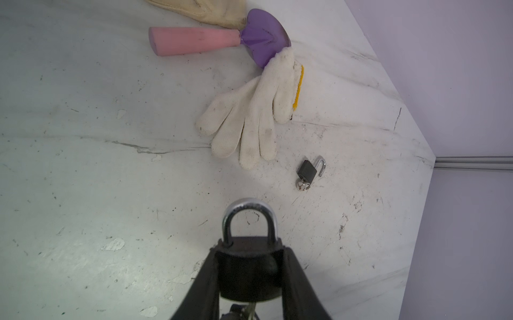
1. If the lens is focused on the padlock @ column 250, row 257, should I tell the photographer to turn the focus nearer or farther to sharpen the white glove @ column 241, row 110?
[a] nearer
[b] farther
b
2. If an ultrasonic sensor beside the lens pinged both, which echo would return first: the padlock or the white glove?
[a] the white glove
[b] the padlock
b
